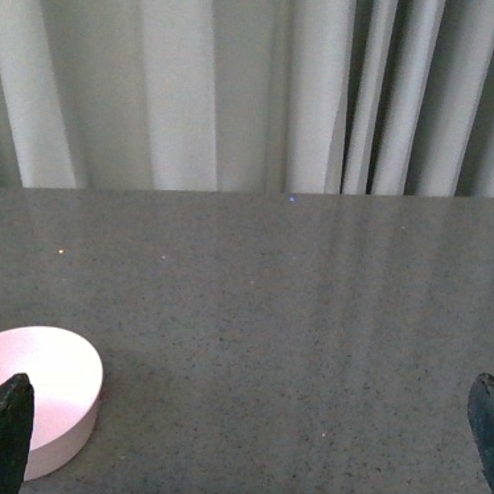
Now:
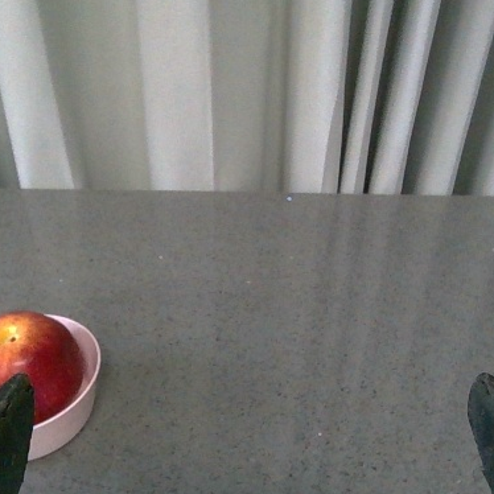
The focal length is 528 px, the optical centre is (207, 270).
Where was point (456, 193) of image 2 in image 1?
[458, 195]
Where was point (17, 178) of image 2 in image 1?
[20, 177]
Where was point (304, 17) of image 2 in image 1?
[308, 18]
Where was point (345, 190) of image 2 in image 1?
[347, 191]
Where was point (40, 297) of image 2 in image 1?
[43, 297]
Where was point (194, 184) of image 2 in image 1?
[197, 184]
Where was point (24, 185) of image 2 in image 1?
[26, 184]
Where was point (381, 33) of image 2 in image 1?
[384, 35]
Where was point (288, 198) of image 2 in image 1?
[291, 199]
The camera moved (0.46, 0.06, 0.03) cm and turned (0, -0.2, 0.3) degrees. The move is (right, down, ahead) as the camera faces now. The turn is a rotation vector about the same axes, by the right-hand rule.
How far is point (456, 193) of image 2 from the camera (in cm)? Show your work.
Match in image 1: (458, 195)
Lens distortion: small
With the camera's turn undone = (458, 195) rotated by (0, 0.2, -0.3) degrees = (460, 194)
Disparity in x = 460 - 456 = 4 px, too small to triangulate
Depth by eye: about 72.1 cm
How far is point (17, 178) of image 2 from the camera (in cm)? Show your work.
Match in image 1: (20, 177)
Lens distortion: small
With the camera's turn undone = (20, 177) rotated by (0, 0.2, -0.3) degrees = (22, 178)
Disparity in x = 22 - 17 = 5 px, too small to triangulate
Depth by eye: about 75.4 cm
